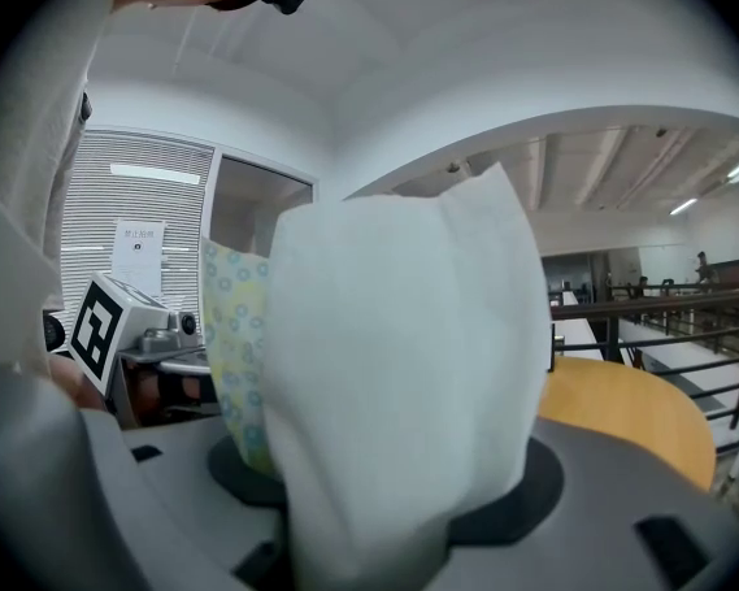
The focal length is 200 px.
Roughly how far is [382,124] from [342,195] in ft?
2.664

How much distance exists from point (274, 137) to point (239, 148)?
40.7 centimetres

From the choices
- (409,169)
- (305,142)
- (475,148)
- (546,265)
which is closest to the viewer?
(475,148)

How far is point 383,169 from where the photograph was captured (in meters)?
1.500

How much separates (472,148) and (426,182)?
2.873m

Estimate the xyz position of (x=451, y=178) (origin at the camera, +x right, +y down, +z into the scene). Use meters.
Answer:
(1.635, -2.403, 3.496)

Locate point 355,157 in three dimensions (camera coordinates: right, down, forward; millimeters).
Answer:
(-154, -1393, 1768)

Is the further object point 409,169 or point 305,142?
point 305,142

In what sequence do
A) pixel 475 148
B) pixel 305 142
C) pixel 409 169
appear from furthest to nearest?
pixel 305 142, pixel 409 169, pixel 475 148

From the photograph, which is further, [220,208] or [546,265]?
[546,265]

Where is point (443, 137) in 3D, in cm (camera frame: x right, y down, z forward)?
(51.7, -115.1, 114.9)

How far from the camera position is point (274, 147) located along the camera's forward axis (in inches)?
59.10

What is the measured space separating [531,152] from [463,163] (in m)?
1.613

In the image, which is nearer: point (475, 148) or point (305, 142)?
point (475, 148)

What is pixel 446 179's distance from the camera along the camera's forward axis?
3546 millimetres

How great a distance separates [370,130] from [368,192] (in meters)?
0.695

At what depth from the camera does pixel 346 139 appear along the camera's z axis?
1.891 m

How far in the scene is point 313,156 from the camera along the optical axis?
71.45 inches

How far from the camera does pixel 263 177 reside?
150.1cm

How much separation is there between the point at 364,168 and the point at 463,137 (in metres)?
0.918

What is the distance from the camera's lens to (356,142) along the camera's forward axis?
1780 millimetres

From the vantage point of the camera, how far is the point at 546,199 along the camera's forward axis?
11.873ft

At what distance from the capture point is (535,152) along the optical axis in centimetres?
241.1
